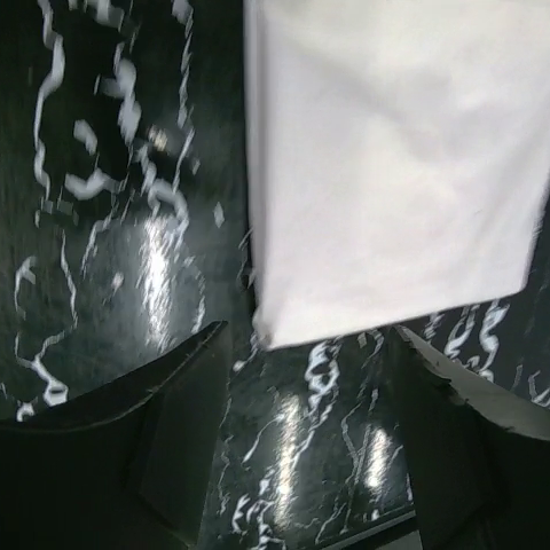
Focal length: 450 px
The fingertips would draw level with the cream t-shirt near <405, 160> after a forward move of 132 mm.
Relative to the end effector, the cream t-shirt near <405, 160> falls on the right.
